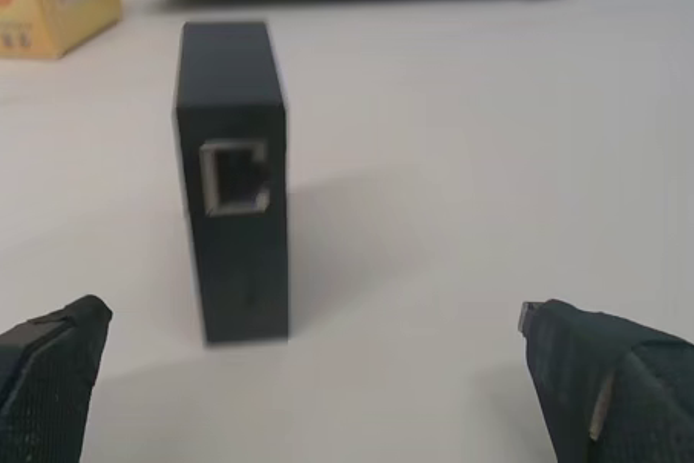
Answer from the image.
From the image, the width of the small black box at (230, 120) is estimated at 0.019 m.
The actual length of the small black box at (230, 120) is close to 0.070 m.
Looking through the camera, the small black box at (230, 120) is about 0.105 m away.
